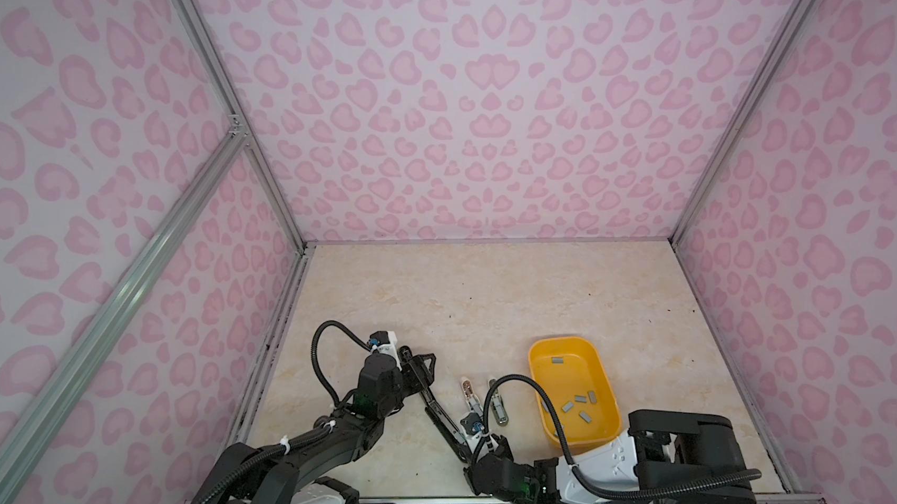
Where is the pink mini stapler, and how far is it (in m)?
(465, 382), 0.869 m
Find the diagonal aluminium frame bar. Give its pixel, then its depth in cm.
(162, 240), 69.2 cm
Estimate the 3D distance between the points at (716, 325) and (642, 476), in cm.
80.1
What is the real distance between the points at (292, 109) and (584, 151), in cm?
73.7
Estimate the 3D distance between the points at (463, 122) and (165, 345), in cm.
79.4
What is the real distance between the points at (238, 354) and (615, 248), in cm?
108.7
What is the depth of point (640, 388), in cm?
92.9
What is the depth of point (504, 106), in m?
0.950
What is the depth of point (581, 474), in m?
0.551
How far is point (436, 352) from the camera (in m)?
0.995
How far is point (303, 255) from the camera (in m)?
1.238
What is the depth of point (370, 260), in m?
1.197
